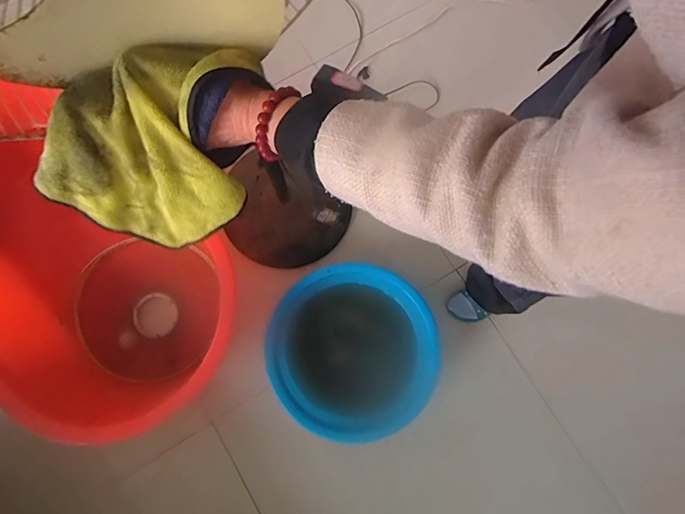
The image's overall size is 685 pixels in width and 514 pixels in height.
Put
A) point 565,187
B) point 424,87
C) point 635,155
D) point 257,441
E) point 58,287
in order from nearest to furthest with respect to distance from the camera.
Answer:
point 635,155 → point 565,187 → point 58,287 → point 424,87 → point 257,441

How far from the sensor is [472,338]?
150.7 centimetres

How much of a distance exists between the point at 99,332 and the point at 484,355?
1248 millimetres

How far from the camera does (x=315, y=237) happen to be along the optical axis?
1.165 m

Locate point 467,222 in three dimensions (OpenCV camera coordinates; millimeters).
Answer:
(74, -20, 234)

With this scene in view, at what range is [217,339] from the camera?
34.26 inches

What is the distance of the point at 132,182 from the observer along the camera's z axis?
37.4 cm

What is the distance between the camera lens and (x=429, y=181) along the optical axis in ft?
0.846

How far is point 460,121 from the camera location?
0.260 metres

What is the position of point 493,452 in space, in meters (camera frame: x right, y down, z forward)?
(0.441, 0.569, 1.149)

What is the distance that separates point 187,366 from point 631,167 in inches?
43.98

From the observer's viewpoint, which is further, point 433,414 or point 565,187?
point 433,414

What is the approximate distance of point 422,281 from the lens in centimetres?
117.0

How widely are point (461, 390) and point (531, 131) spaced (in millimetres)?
1300

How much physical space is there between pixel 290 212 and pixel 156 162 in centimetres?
77.8

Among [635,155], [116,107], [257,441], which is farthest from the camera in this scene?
[257,441]

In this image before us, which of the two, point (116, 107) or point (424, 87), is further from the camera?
point (424, 87)

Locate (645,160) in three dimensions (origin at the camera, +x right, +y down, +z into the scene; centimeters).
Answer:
(12.3, -3.9, 16.0)

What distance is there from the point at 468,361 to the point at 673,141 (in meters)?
1.408

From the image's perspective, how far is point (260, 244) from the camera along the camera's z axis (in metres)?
1.106

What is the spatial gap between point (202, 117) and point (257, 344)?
0.956 metres

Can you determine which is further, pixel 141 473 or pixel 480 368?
pixel 141 473

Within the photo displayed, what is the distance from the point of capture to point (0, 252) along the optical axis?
3.335 feet
